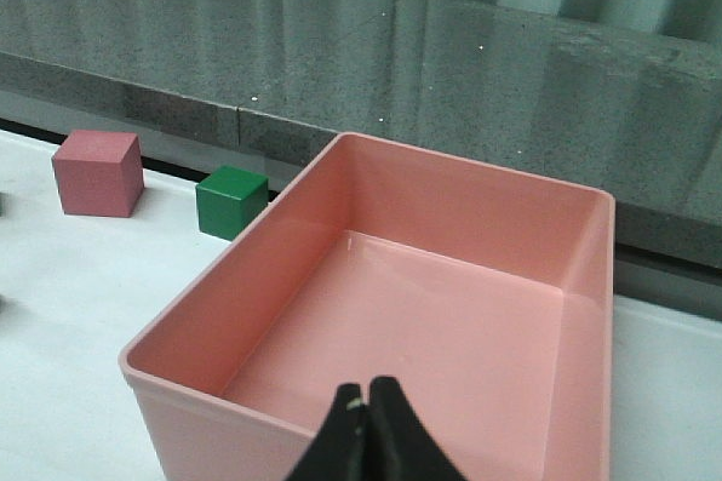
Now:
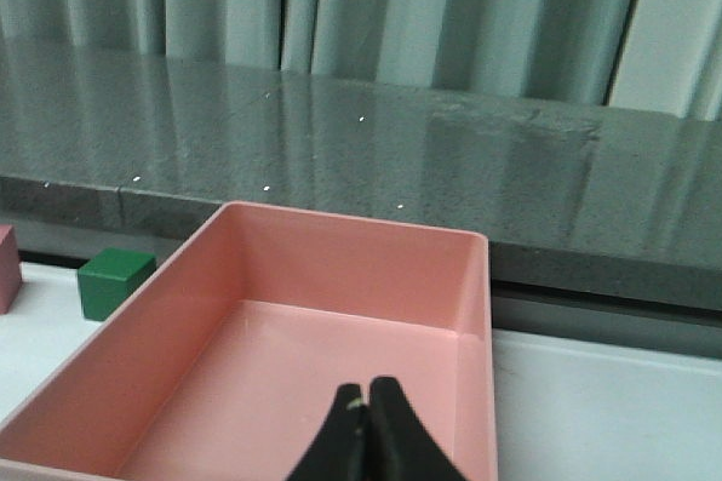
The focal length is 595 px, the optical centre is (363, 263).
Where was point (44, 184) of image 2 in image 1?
[168, 97]
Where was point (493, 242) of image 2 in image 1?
[620, 203]
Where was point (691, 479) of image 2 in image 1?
out of view
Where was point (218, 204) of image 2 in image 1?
[333, 133]
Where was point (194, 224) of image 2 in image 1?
[308, 150]
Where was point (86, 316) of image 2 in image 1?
[202, 229]
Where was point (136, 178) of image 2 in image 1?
[254, 98]
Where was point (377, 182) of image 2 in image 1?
[495, 122]
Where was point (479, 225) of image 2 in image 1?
[604, 182]
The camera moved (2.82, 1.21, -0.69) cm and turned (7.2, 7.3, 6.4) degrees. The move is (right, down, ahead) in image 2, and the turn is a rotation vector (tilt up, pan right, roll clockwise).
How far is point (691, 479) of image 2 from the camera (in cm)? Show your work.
In image 1: out of view, so can't triangulate
Estimated depth ≈ 42.8 cm
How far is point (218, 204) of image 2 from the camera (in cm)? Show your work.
In image 1: (333, 133)
Lens distortion: small
Without the rotation = (333, 133) rotated by (-7.2, -7.3, -6.4) degrees = (247, 216)
Disparity in x = 247 − 218 = 29 px
Pixels from centre = 247 − 363 = -116 px
Depth = (focal length × move right − pixels from centre × move ahead) ÷ disparity = (595 × 2.82 − (-116) × (-0.69)) ÷ 29 = (1677.9 − 80.04) ÷ 29 = 1597.86 ÷ 29 = 55.1 cm
